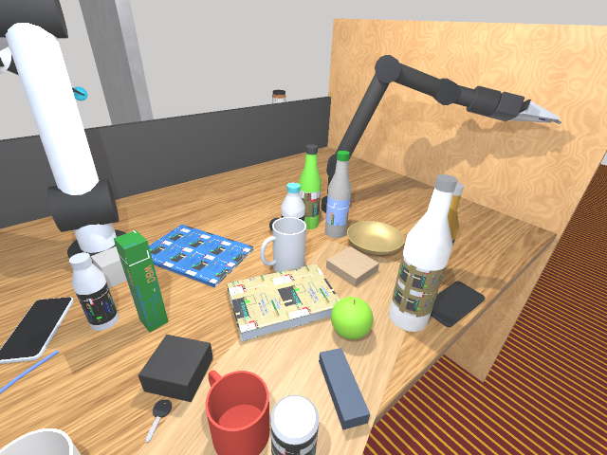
43 centimetres — is the phone at <455, 303> closer than that to the camera? -> no
Given the book at <198, 254> and the spot at <98, 163>, return the one closer to the camera. -> the book at <198, 254>
Say which is nearer to the lens: the spot at <312, 434> or the box at <352, 265>. -> the spot at <312, 434>
Say whether the bottle at <339, 198> is located less than 170 centimetres from the camera that shot this. -> yes
I'm trying to figure out how much farther back the spot at <95, 250> is than the spot at <98, 368>. Any idea? Report lengths in cm. Write numbers in words. -> twenty-one centimetres
Which of the spot at <74, 270> and the spot at <539, 89> is at the front, depth-wise? -> the spot at <74, 270>
